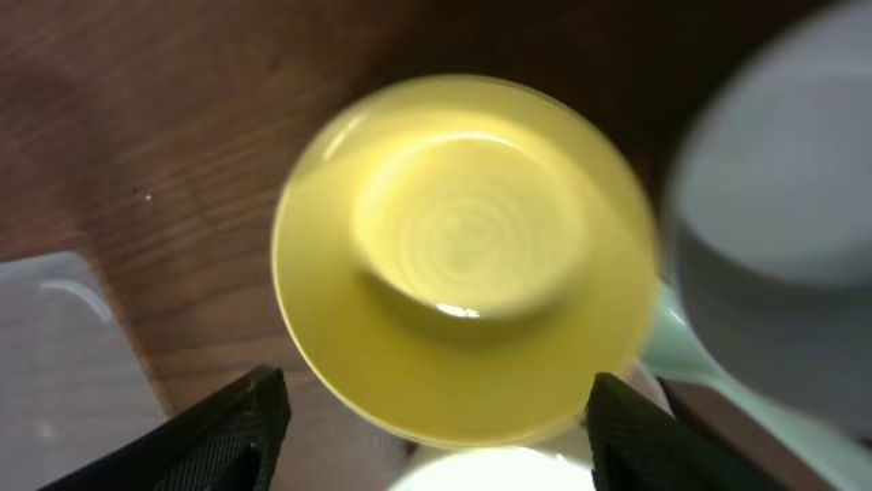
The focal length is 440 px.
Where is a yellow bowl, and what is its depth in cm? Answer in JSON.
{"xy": [465, 254], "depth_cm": 17.8}
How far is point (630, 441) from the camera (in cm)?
7.4
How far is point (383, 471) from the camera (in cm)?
21.4
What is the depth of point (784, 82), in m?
0.148
